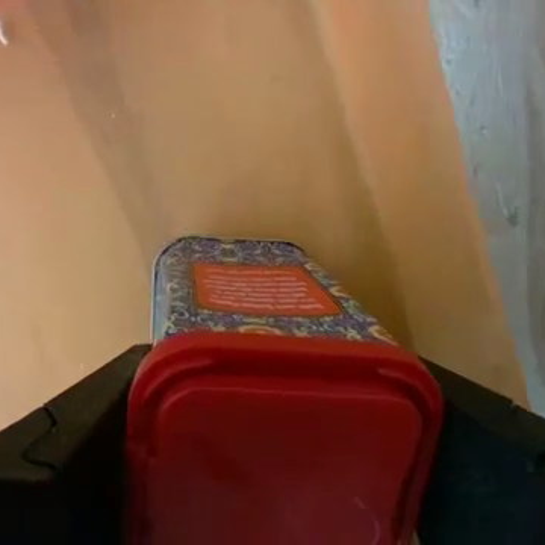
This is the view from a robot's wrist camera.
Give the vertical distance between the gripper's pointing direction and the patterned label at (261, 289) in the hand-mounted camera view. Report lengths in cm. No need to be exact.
Up by 2 cm.
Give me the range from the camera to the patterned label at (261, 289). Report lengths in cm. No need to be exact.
10 cm.
